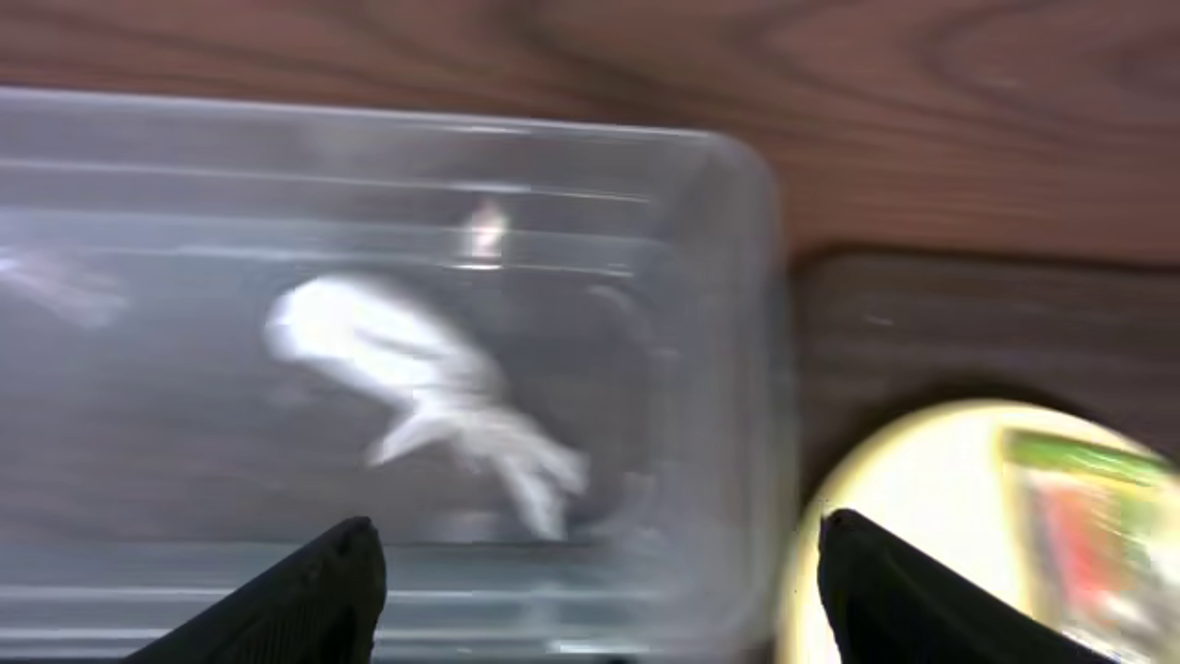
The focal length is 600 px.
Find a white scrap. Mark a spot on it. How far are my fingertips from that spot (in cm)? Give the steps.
Where the fingertips would meet: at (589, 545), depth ≈ 9.5 cm
White scrap: at (434, 399), depth ≈ 22.1 cm
Forward = object depth - fingertip depth = 22.1 - 9.5 = 12.6 cm
Right of the fingertips ≈ -5.8 cm
Down from the fingertips ≈ -0.9 cm
Straight-line distance = √(forward² + right² + down²) = √(12.6² + (-5.8)² + (-0.9)²) = 13.9 cm
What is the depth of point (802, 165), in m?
0.278
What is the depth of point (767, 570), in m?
0.232
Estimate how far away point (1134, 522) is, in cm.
24.0
